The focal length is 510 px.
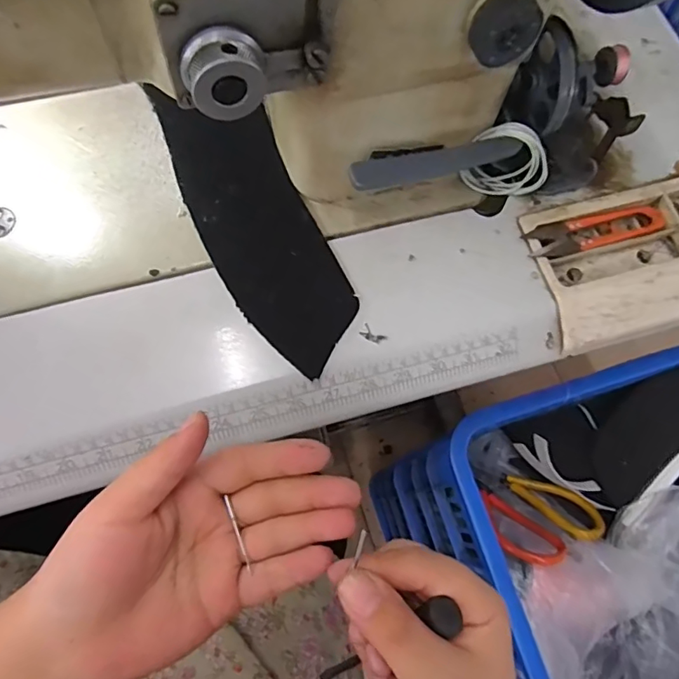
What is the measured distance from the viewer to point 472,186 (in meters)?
0.39

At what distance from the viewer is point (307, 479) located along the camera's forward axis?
23.3cm

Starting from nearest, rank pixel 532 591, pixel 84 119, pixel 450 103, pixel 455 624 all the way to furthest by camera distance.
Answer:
pixel 455 624 < pixel 450 103 < pixel 84 119 < pixel 532 591

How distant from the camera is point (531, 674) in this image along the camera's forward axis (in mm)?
422

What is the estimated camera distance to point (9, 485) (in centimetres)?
30.7

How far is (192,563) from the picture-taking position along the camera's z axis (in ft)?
0.75

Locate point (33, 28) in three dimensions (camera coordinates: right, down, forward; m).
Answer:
(-0.135, -0.136, 0.221)

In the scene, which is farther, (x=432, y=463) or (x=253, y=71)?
(x=432, y=463)

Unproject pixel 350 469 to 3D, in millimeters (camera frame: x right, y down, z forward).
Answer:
(19, 265, 1019)

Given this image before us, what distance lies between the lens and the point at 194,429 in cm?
22.0

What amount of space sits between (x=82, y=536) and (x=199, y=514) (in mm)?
49

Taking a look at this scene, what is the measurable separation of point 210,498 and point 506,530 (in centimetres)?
39.5

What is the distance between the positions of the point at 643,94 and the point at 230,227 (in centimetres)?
35.6

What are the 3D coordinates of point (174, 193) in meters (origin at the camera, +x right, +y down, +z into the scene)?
(-0.122, -0.106, 0.370)

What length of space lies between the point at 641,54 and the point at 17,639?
0.59 metres

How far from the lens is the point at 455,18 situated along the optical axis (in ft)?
0.88

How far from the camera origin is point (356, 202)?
38.2 centimetres

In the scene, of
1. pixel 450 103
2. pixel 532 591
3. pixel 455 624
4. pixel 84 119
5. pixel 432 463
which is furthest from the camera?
pixel 432 463

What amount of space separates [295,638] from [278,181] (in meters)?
0.39

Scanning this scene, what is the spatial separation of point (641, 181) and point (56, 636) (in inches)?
18.35

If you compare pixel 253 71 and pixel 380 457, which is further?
pixel 380 457

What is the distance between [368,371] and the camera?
344 millimetres

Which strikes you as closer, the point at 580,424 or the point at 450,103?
the point at 450,103
